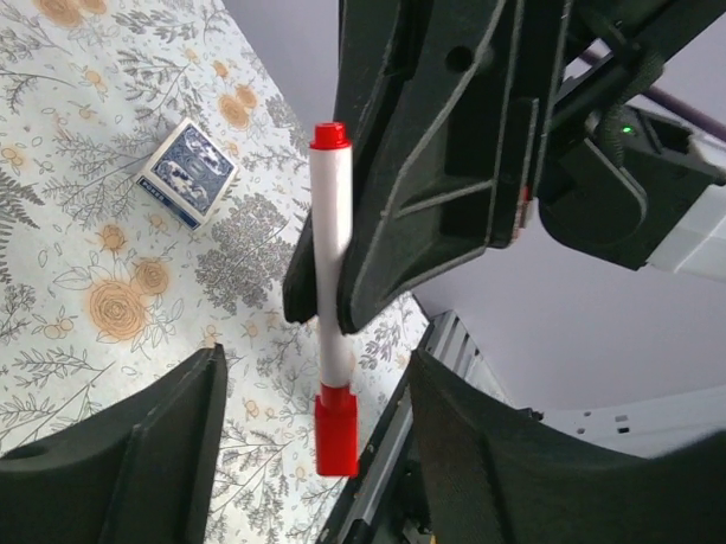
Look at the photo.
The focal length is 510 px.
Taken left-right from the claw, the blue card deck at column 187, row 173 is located 4.3 in to the left.
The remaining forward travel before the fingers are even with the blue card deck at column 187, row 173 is 10.4 in.
